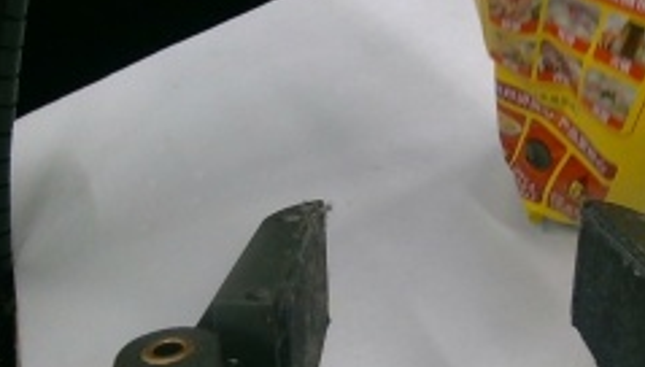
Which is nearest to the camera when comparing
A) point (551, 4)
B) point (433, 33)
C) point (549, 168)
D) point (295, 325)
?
point (295, 325)

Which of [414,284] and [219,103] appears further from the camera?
[219,103]

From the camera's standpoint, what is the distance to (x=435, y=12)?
0.313 m

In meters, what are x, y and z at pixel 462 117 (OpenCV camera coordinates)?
(0.061, -0.028, 0.249)

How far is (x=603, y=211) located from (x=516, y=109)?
0.089 metres

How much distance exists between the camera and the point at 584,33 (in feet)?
0.458

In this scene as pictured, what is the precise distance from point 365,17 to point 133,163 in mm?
144

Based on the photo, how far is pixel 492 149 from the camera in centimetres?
23.0

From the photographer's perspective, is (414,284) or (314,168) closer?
(414,284)

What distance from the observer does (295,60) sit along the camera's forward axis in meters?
0.321

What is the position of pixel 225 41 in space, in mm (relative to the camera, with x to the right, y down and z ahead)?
(-55, -82, 359)

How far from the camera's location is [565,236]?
19.0 cm

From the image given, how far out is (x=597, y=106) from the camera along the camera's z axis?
14.6cm

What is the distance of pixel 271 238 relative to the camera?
0.297ft

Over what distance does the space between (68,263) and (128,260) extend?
0.029 m

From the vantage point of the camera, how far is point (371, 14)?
33.0cm

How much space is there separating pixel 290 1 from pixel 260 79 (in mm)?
77

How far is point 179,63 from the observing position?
1.173 feet

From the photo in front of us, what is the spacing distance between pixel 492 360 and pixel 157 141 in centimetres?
20.5

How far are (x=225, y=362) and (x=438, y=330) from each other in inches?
4.91

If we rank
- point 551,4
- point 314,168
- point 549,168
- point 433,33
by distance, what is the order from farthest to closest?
point 433,33 > point 314,168 > point 549,168 > point 551,4

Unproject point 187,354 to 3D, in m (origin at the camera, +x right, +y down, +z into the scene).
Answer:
(-0.015, 0.020, 0.070)

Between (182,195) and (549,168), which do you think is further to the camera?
(182,195)
